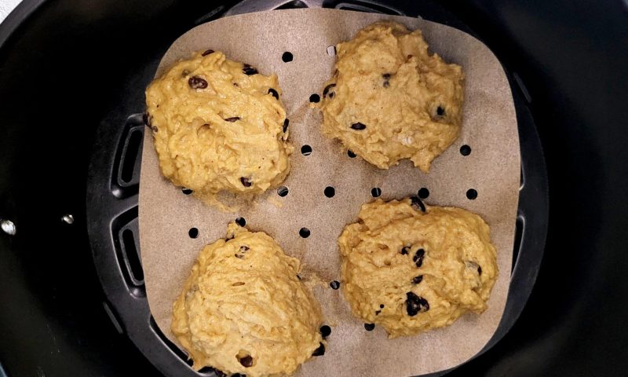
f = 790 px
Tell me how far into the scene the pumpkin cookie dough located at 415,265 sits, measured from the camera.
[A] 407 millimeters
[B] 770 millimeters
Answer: [A]
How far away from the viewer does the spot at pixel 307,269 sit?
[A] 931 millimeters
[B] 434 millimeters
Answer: [B]
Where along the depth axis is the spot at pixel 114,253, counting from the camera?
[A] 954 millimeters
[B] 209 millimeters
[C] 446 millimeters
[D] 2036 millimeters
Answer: [C]
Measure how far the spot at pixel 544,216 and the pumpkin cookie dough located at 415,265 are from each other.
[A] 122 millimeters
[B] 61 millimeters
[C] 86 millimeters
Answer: [C]
